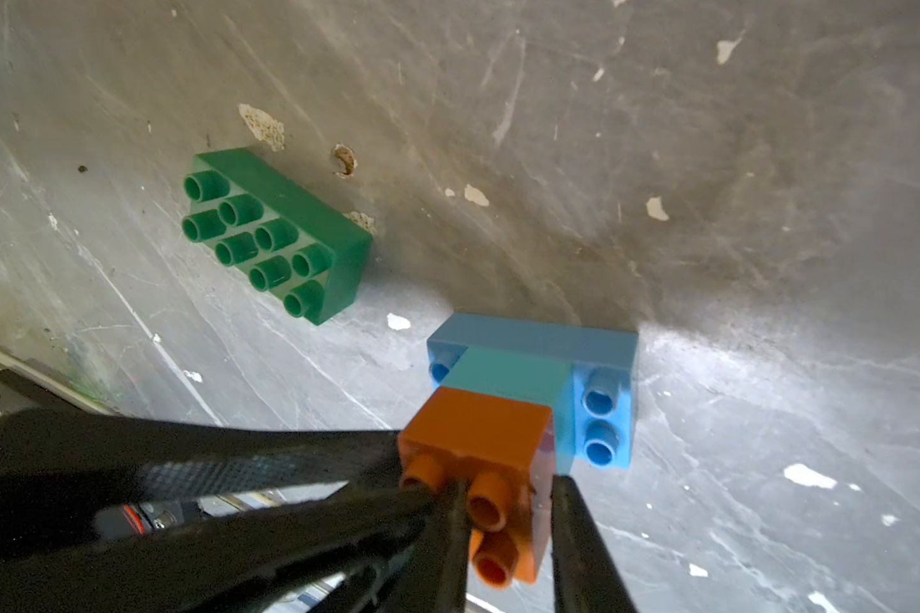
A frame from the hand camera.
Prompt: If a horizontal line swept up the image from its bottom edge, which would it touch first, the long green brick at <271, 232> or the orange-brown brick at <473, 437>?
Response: the orange-brown brick

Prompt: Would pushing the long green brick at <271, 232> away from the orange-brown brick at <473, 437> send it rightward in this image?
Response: no

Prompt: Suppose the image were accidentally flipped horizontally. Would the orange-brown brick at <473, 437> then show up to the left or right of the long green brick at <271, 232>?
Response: left

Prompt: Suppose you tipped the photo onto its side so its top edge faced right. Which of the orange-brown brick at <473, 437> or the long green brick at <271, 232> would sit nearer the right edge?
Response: the long green brick

